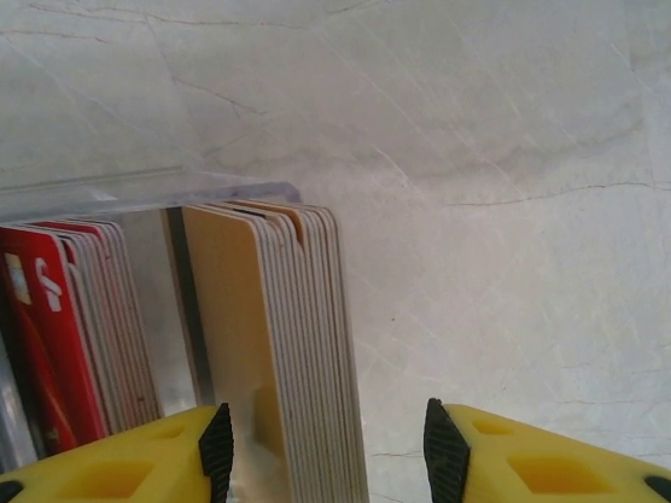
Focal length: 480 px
How far away does the credit cards located at (290, 357) sit from the point where this was shot?
8.3 cm.
Measure point (79, 212) to point (17, 217), straight line.
approx 1.7 cm
Of point (91, 268) and point (17, 217), which lies nearer to the camera?
That would be point (91, 268).
From the viewpoint of this shot, is point (581, 373) under 50 cm away? Return a boolean.
true
Would point (327, 479) be more than 5 cm from the camera in this shot? Return a boolean.
true
Does point (15, 156) fall at a range of less than 31 cm from the camera? Return a boolean.
true
In this picture, how far from the camera is point (79, 212)?
Depth: 13.6 cm.
how about point (285, 100), is it farther than 7.6 cm from the camera
Return a boolean.
true
